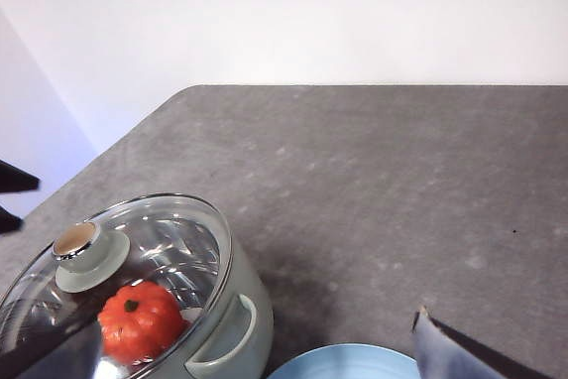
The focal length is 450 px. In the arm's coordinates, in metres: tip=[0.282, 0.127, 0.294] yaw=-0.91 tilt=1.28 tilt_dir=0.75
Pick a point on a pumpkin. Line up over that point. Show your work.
Pumpkin: pixel (139, 321)
Where the gripper would land: below the image
Offset right in the image ≈ -0.163 m
Offset up in the image ≈ 0.186 m
Image right, in the arm's axes = (cos(yaw), sin(yaw)) = (cos(-0.91), sin(-0.91)) = (0.614, -0.790)
Image up, in the arm's axes = (-sin(yaw), cos(yaw)) = (0.790, 0.614)
Move = offset right × image right + offset up × image up = -0.163 × (0.614, -0.790) + 0.186 × (0.790, 0.614) = (0.047, 0.243) m
Goal = tip + move = (0.282, 0.127) + (0.047, 0.243) = (0.329, 0.370) m
Length of the move = √(0.047² + 0.243²) = 0.248 m
Lined up to begin with (within 0.02 m)? 0.248 ≥ 0.02, so no
